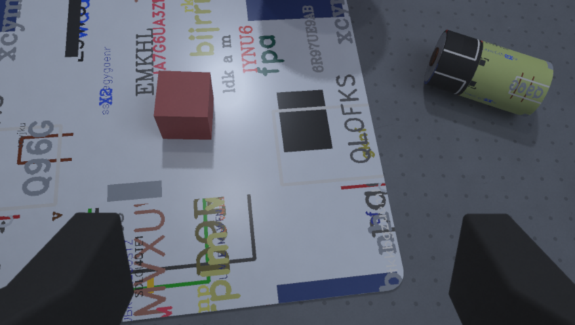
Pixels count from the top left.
- hand lateral shift for the cube: 0.054 m left
- hand lateral shift for the battery: 0.109 m right
- hand lateral shift for the spot at (11, 133): 0.150 m left
- hand lateral shift for the spot at (53, 169): 0.124 m left
- hand lateral shift for the spot at (434, 229): 0.077 m right
- fingertip plane to the cube: 0.140 m
